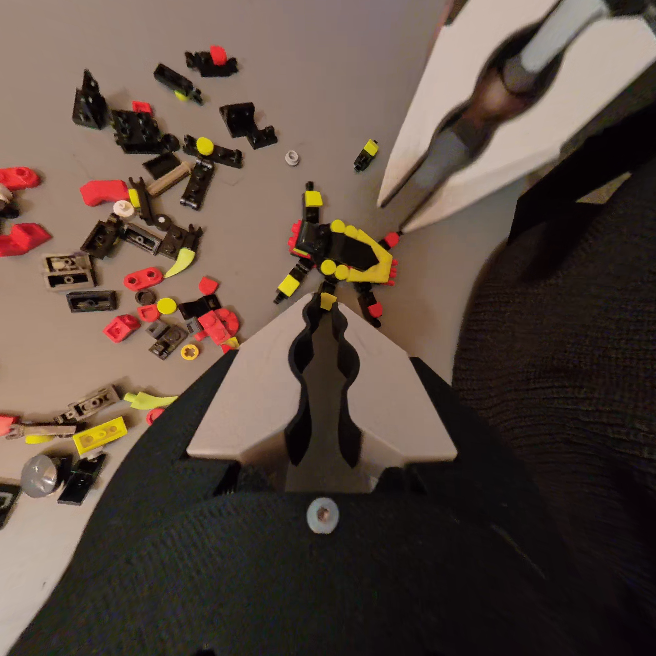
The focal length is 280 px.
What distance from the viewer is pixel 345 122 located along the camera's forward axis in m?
0.184

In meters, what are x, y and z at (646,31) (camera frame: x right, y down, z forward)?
(0.111, -0.103, 0.096)

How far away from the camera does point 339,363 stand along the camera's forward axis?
114mm

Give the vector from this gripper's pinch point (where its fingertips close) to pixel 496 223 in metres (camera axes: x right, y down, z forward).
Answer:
(0.139, -0.071, 0.074)

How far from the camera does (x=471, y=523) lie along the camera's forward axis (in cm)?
5.0

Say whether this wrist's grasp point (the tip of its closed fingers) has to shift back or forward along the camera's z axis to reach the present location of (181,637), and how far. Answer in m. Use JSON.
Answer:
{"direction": "back", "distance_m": 0.115}

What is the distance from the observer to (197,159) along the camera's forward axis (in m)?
0.143

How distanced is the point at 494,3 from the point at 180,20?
16.0cm

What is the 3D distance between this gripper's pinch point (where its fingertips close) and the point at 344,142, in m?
0.113

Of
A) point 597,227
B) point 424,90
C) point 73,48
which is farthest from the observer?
point 597,227

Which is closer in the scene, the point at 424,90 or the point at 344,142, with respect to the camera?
the point at 424,90

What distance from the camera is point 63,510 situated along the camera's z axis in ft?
0.368

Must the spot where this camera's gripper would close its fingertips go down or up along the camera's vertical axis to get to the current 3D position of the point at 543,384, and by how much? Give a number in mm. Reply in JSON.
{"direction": "down", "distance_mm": 48}

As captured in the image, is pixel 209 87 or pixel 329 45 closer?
pixel 209 87

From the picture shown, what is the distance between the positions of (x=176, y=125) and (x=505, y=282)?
0.717 feet

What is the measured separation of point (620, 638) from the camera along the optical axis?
0.137m

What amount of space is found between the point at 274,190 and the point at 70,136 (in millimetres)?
94

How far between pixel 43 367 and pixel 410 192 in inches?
8.93

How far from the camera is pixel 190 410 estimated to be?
7.5 cm

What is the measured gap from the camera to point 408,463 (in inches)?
2.48

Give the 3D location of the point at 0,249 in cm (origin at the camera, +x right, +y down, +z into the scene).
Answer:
(-12.9, -3.1, 10.9)

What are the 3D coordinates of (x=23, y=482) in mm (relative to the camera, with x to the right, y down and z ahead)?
(-118, 60, 106)

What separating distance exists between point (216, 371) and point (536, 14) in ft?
0.549

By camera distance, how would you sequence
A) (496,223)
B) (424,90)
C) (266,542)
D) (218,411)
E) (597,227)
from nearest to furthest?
1. (266,542)
2. (218,411)
3. (424,90)
4. (597,227)
5. (496,223)

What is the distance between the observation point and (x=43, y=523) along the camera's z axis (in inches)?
4.31

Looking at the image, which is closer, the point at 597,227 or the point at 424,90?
the point at 424,90

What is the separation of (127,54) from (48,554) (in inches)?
9.09
